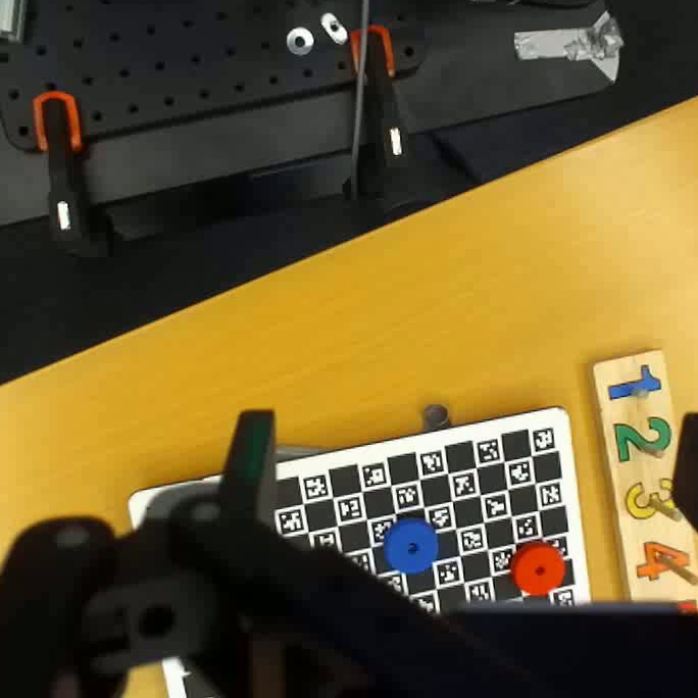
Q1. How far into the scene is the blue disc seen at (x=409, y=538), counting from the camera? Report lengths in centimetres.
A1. 50.0 cm

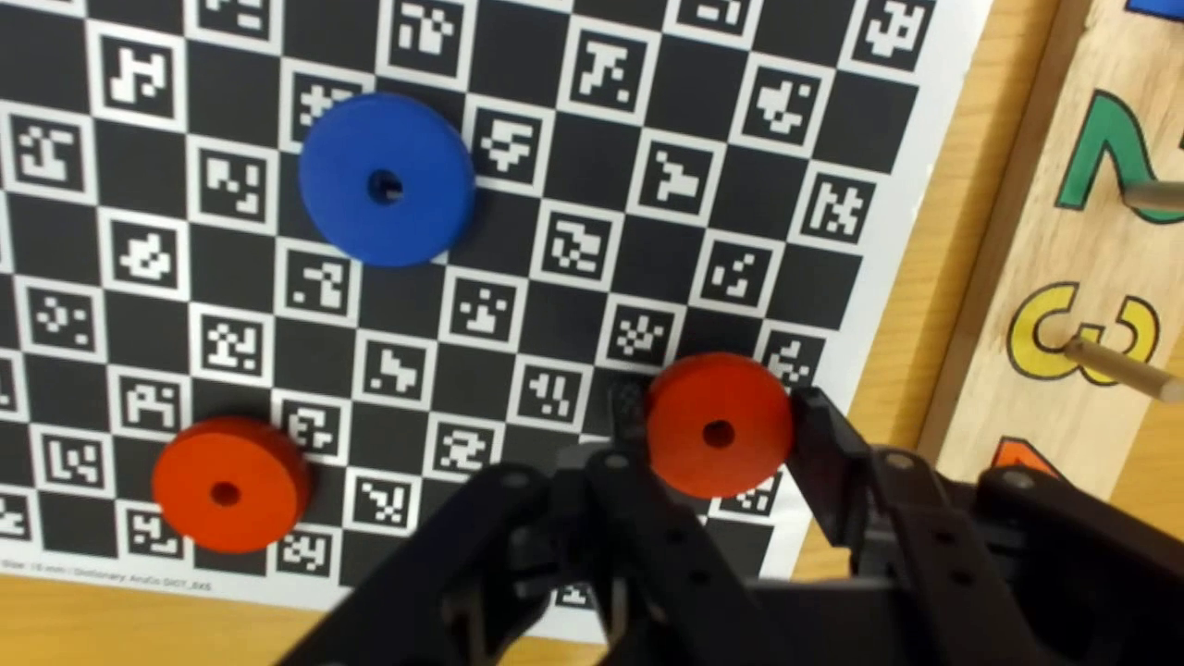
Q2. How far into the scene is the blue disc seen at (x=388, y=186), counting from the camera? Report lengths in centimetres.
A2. 15.5 cm

